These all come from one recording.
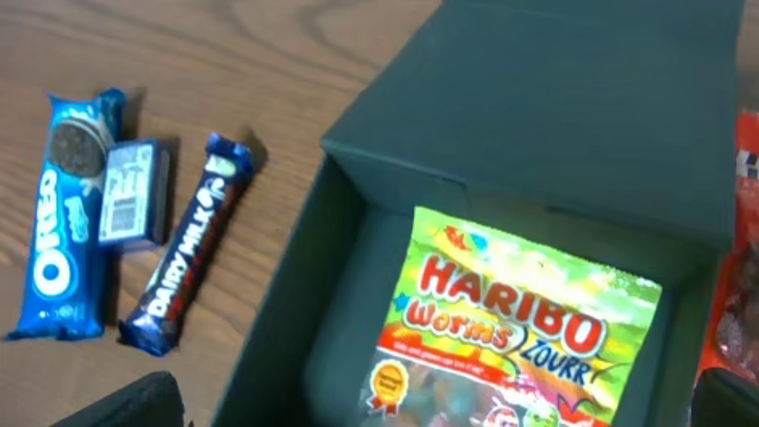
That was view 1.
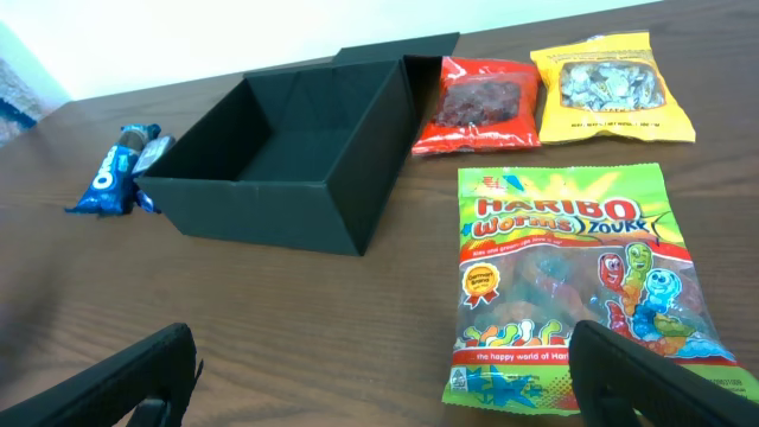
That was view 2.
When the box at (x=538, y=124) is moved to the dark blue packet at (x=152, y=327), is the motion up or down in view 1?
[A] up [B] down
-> B
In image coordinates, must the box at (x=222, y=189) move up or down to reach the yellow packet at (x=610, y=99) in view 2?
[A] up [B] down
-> A
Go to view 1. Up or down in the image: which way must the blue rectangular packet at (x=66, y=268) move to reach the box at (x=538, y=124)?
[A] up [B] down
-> A
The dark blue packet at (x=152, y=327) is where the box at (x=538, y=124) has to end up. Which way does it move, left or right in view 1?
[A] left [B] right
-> A
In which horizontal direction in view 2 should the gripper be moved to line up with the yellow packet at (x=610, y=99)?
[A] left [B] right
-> B
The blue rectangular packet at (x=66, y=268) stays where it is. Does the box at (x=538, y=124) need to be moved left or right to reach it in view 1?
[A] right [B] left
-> B
